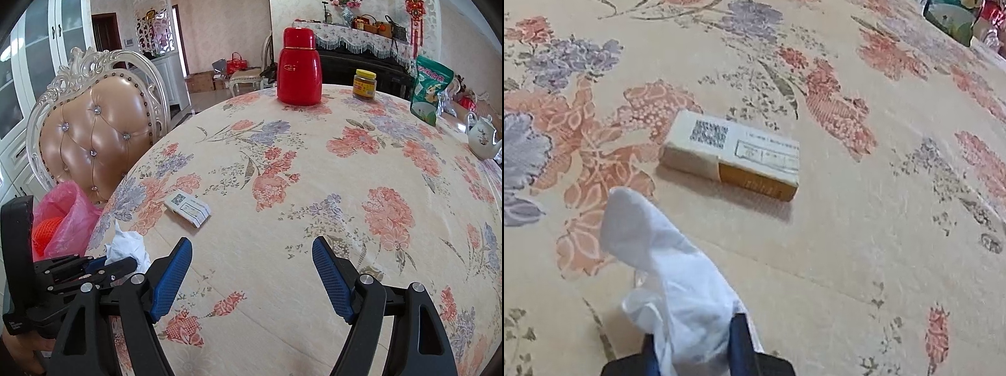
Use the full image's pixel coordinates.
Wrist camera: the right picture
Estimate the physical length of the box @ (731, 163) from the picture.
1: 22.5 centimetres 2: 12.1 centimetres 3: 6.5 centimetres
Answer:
3
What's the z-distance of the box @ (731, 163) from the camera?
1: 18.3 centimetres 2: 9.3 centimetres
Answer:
1
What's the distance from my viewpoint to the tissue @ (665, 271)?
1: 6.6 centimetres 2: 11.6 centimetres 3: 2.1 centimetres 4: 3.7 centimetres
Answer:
2
